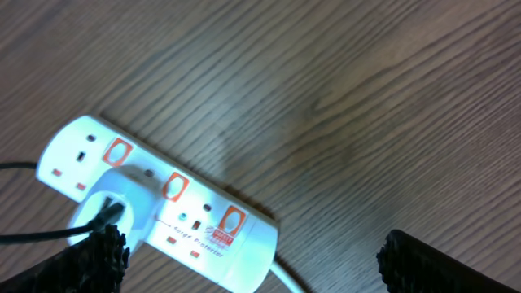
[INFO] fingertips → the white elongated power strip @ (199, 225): 13.1 cm.
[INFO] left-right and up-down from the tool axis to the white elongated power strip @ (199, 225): Left: 4.8 cm; down: 7.6 cm.
